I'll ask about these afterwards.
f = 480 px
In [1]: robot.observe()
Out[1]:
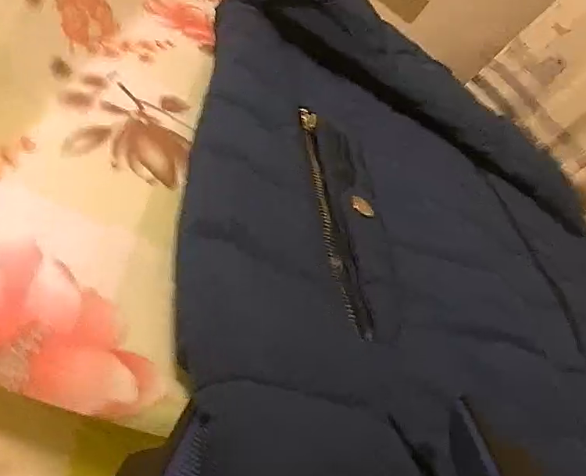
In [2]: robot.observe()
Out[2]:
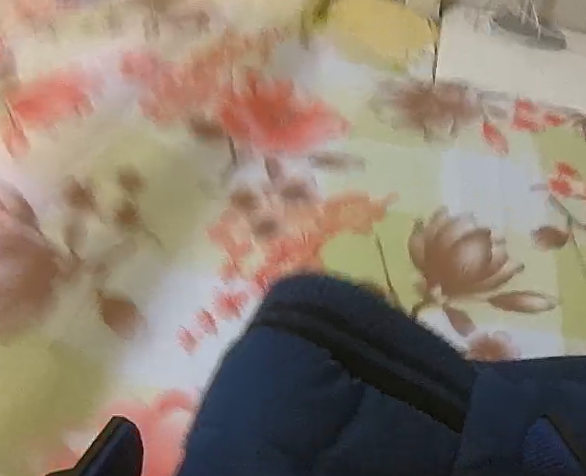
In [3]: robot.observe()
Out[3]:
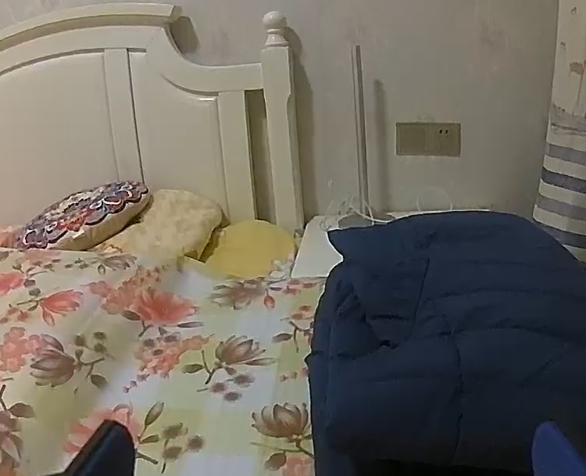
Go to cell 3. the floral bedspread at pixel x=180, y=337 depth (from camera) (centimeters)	52.0
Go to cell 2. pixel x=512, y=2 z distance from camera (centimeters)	83.5
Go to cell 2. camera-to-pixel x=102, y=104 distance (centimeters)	23.4
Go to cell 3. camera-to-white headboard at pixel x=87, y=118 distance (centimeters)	128.0
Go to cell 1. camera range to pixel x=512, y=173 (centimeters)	44.7
